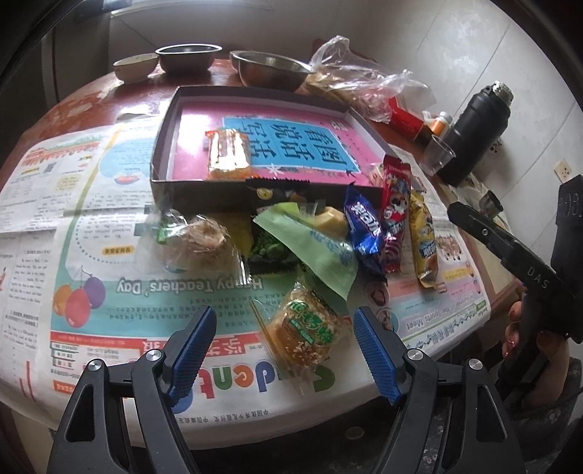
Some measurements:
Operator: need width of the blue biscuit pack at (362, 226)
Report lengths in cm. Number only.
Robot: 2.5
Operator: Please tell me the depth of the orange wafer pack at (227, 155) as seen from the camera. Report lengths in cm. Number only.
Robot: 17.8
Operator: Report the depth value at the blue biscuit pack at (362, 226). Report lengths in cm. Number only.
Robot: 16.5
